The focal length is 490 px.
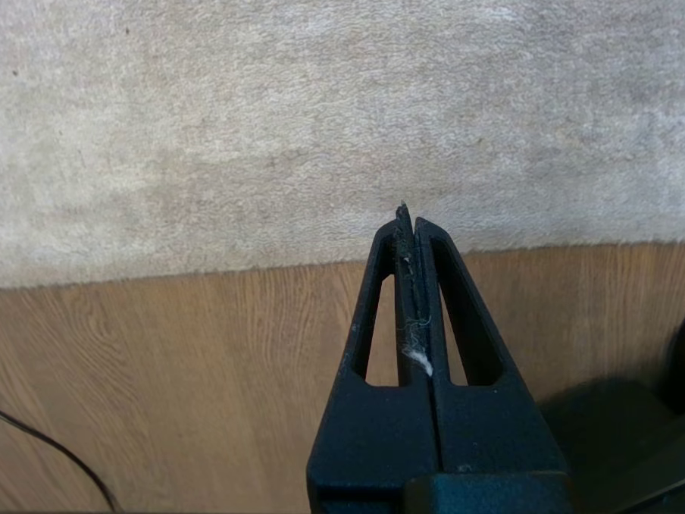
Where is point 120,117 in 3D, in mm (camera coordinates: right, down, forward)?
(-203, -128, 461)

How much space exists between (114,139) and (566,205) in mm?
432

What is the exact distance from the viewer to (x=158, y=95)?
17.65 inches

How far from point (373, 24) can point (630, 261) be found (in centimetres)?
34.5

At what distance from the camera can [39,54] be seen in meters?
0.443

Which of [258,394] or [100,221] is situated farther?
[258,394]

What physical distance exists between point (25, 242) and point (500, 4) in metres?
0.519

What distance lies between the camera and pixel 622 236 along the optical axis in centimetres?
46.1

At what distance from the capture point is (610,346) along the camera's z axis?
20.98 inches

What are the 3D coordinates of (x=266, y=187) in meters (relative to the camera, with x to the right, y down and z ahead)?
(-0.072, -0.066, 0.477)

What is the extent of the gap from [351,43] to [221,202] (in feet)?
0.633

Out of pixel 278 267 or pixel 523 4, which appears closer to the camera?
pixel 523 4

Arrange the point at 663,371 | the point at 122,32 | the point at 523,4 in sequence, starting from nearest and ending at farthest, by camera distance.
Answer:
the point at 523,4 < the point at 122,32 < the point at 663,371

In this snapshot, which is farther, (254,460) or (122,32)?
(254,460)

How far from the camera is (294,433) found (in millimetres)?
625

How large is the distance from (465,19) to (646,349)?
16.05 inches

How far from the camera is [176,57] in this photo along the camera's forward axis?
43.3 cm

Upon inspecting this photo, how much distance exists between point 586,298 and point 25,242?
0.597m

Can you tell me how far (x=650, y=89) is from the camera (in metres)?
0.407

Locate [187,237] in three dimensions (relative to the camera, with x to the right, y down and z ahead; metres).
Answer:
(-0.157, -0.019, 0.509)

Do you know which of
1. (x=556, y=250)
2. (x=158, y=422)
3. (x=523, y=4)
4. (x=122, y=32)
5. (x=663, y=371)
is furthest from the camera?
(x=158, y=422)

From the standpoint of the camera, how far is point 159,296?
55.3 cm

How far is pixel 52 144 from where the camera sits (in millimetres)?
479
